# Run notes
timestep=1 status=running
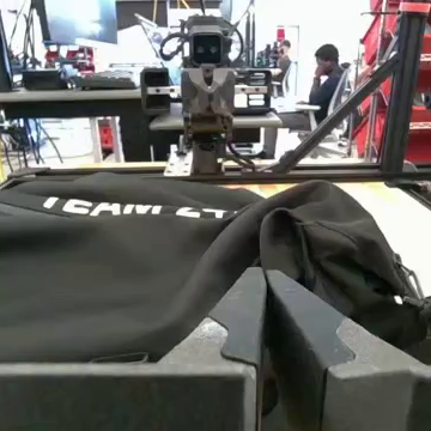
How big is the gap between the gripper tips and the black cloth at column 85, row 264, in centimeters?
approx 23.0 centimetres
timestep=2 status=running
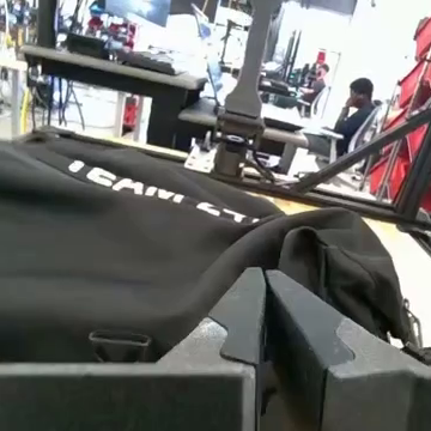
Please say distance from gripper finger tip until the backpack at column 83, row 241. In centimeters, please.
That's about 22.1 centimetres.
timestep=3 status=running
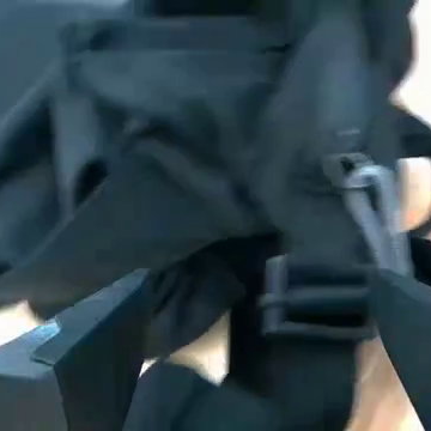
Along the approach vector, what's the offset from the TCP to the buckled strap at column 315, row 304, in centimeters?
About 1.1 centimetres, forward only.
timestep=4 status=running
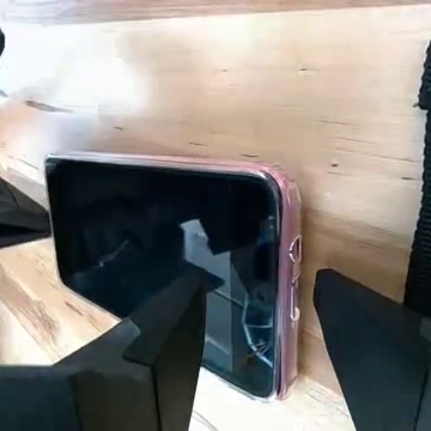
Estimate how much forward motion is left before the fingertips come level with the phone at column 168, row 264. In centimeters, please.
Roughly 2.9 centimetres ahead of the tips.
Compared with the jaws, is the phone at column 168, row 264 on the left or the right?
Left, I think.
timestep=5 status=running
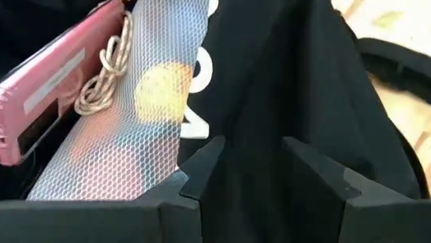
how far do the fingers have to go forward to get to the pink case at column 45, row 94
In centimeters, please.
7.1 centimetres along the approach axis.
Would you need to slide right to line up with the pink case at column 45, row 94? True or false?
False.
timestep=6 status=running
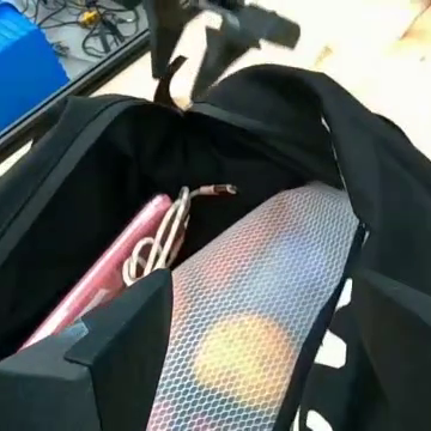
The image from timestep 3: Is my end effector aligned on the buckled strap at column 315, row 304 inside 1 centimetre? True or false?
False.
